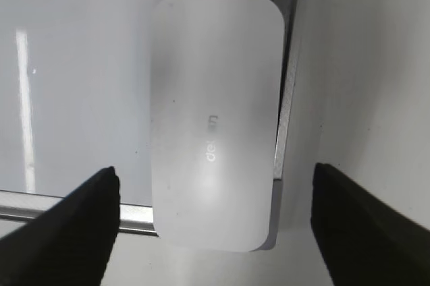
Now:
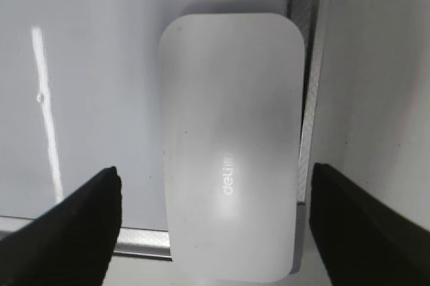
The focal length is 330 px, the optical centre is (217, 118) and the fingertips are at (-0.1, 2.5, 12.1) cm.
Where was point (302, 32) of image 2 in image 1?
[284, 16]
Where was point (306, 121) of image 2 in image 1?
[285, 100]
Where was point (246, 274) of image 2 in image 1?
[224, 243]
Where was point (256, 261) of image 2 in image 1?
[234, 231]
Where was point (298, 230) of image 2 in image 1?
[274, 205]
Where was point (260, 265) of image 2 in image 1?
[237, 235]
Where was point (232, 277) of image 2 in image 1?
[211, 246]
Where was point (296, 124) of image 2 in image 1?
[275, 104]
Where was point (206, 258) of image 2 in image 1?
[188, 226]
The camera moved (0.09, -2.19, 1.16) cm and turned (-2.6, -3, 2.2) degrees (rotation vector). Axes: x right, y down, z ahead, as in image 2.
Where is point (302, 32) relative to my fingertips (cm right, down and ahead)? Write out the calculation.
Match in image 1: (284, 16)
Lens distortion: small
With the camera's turn undone = (284, 16) rotated by (2.6, 3, -2.2) degrees = (299, -5)
Shift in y = -5 − 32 = -37 px
Pixels from centre = -5 − 118 = -123 px
Depth = (focal length × move down − pixels from centre × move ahead) / shift = (330 × (-2.19) − (-123) × 1.16) / (-37) = (-722.7 − (-142.68)) / (-37) = -580.02 / (-37) = 15.7 cm
Right of the camera = (x − centre x) × depth / focal length = (302 − 217) × 15.7 / 330 = 4.0 cm
Down from the camera = (y − centre y) × depth / focal length = (32 − 118) × 15.7 / 330 = -4.1 cm
From the fingertips = (right, down, depth) − fingertips = (4.0, -4.1, 15.7) − (-0.1, 2.5, 12.1) = (4.1, -6.6, 3.6) cm
If I closed now, would that point be between the fingertips? no
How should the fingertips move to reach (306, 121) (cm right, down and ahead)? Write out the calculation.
Match in image 1: (285, 100)
Lens distortion: small
With the camera's turn undone = (285, 100) rotated by (2.6, 3, -2.2) degrees = (302, 82)
Shift in y = 82 − 121 = -39 px
Pixels from centre = 82 − 118 = -36 px
Depth = (focal length × move down − pixels from centre × move ahead) / shift = (330 × (-2.19) − (-36) × 1.16) / (-39) = (-722.7 − (-41.76)) / (-39) = -680.94 / (-39) = 17.5 cm
Right of the camera = (x − centre x) × depth / focal length = (306 − 217) × 17.5 / 330 = 4.7 cm
Down from the camera = (y − centre y) × depth / focal length = (121 − 118) × 17.5 / 330 = 0.2 cm
From the fingertips = (right, down, depth) − fingertips = (4.7, 0.2, 17.5) − (-0.1, 2.5, 12.1) = (4.8, -2.3, 5.4) cm
If I closed now, would that point be between the fingertips? no
